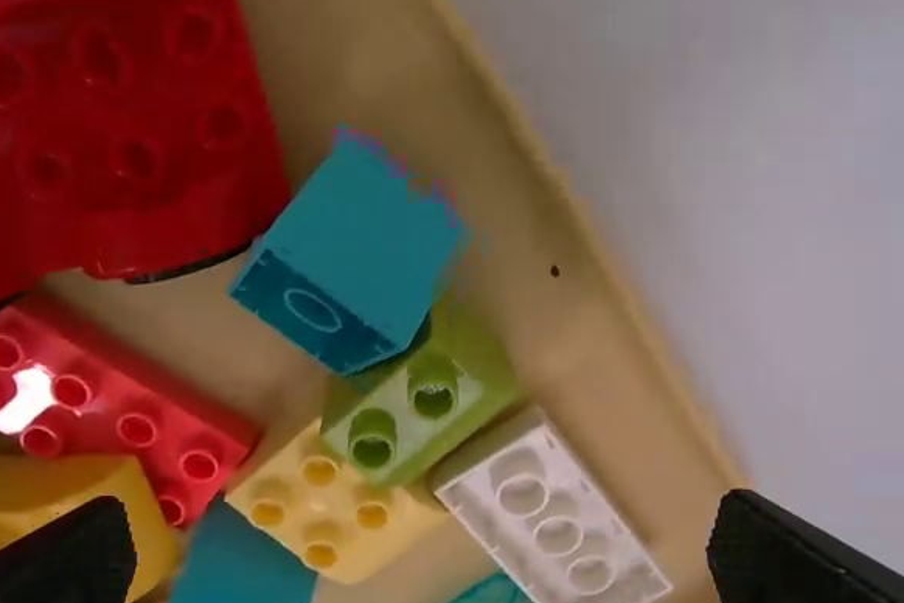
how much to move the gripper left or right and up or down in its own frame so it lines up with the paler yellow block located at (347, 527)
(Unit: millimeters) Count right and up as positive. -17, -34
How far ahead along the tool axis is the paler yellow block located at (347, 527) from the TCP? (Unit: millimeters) 33
